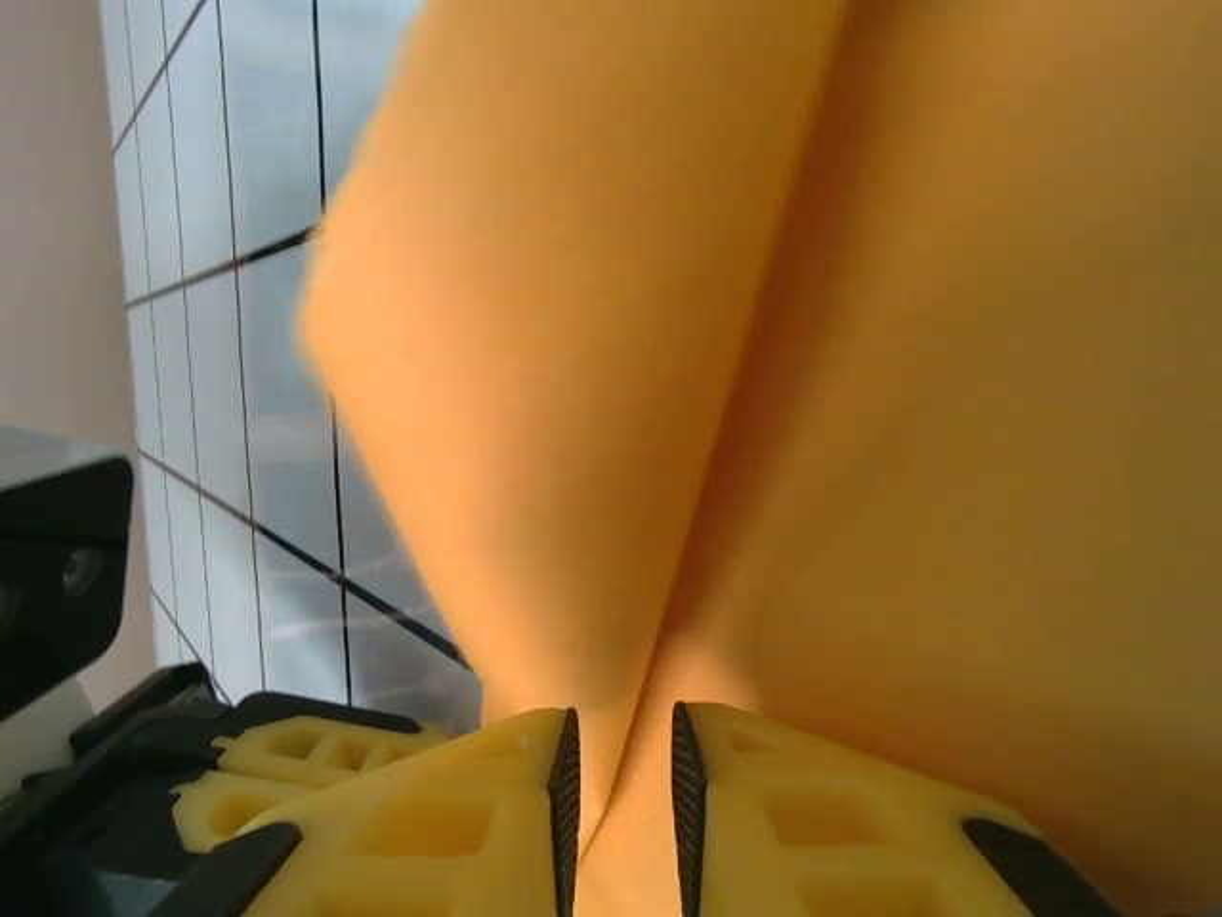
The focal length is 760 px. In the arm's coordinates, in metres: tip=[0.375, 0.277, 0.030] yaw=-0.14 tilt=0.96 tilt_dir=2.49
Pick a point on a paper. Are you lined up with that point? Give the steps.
Paper: pixel (764, 344)
Spot straight below the gripper: (725, 710)
Error right in the image ≈ 0.009 m
Error up in the image ≈ 0.049 m
Image right, in the arm's axes = (cos(yaw), sin(yaw)) = (cos(-0.14), sin(-0.14)) = (0.990, -0.140)
Image up, in the arm's axes = (-sin(yaw), cos(yaw)) = (0.140, 0.990)
Move = error right × image right + error up × image up = 0.009 × (0.990, -0.140) + 0.049 × (0.140, 0.990) = (0.016, 0.047) m
Target = tip + move = (0.375, 0.277) + (0.016, 0.047) = (0.391, 0.324) m
Distance to move = √(0.016² + 0.047²) = 0.050 m
Lined up (within 0.02 m)? 0.050 ≥ 0.02, so no
